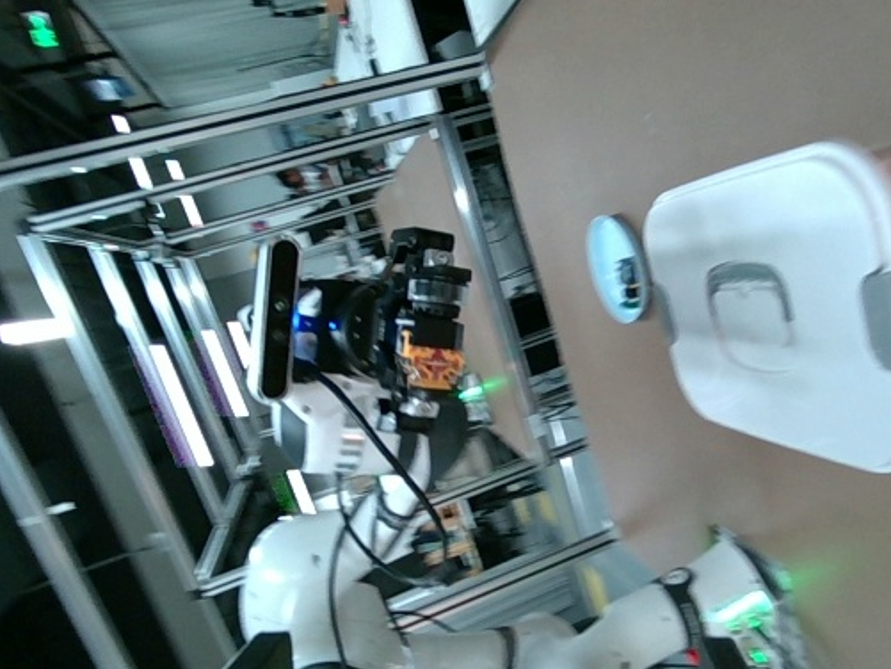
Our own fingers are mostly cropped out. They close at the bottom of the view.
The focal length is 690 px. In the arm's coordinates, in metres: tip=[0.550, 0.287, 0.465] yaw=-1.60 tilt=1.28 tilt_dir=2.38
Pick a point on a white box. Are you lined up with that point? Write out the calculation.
White box: at (811, 310)
Where the gripper would land if lowered straight down: right of the picture
Gap right in the picture ≈ -0.196 m
Gap up in the picture ≈ -0.195 m
Picture right, in the arm's axes = (cos(yaw), sin(yaw)) = (cos(-1.60), sin(-1.60)) = (-0.029, -1.000)
Picture up, in the arm's axes = (-sin(yaw), cos(yaw)) = (1.000, -0.029)
Move = gap right · picture right + gap up · picture up = -0.196 · (-0.029, -1.000) + (-0.195) · (1.000, -0.029) = (-0.189, 0.202) m
Target = tip + move = (0.550, 0.287) + (-0.189, 0.202) = (0.361, 0.489) m
Length of the move = √((-0.189)² + 0.202²) = 0.277 m
Lined up (within 0.02 m)? 0.277 ≥ 0.02, so no
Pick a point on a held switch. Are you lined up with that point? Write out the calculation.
Held switch: at (425, 347)
Where the gripper would land if lowered straight down: right of the picture
Gap right in the picture ≈ -0.270 m
Gap up in the picture ≈ -0.182 m
Picture right, in the arm's axes = (cos(yaw), sin(yaw)) = (cos(-1.60), sin(-1.60)) = (-0.029, -1.000)
Picture up, in the arm's axes = (-sin(yaw), cos(yaw)) = (1.000, -0.029)
Move = gap right · picture right + gap up · picture up = -0.270 · (-0.029, -1.000) + (-0.182) · (1.000, -0.029) = (-0.174, 0.275) m
Target = tip + move = (0.550, 0.287) + (-0.174, 0.275) = (0.376, 0.562) m
Length of the move = √((-0.174)² + 0.275²) = 0.325 m
Lined up (within 0.02 m)? 0.325 ≥ 0.02, so no
